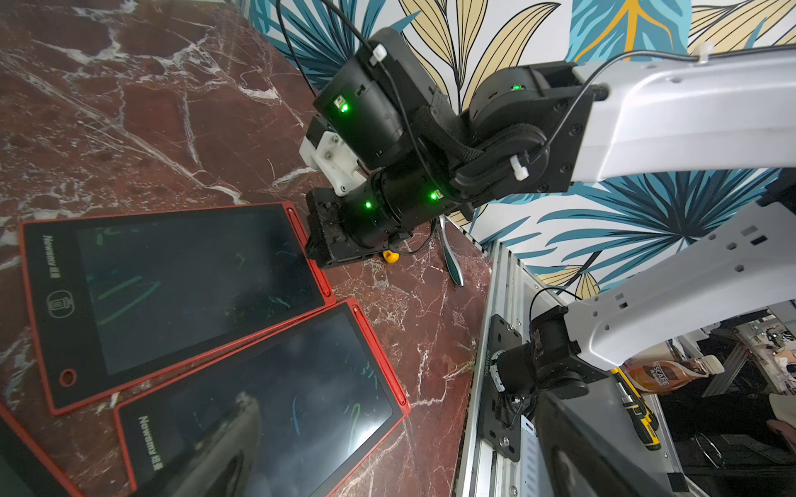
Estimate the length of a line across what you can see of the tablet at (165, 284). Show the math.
Actual span ≈ 14.1 cm
Opposite edges: (138, 214), (194, 359)
Apparent span = √((194 − 138)² + (359 − 214)²) = 155 px
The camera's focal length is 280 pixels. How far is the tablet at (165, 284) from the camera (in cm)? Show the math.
Depth = focal length × actual span / apparent span = 280 × 14.1 / 155 = 25.5 cm
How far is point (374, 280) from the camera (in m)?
0.394
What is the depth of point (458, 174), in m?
0.186
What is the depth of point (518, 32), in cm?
44.9
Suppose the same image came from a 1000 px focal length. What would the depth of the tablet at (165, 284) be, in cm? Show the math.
Depth = focal length × actual span / apparent span = 1000 × 14.1 / 155 = 91.0 cm
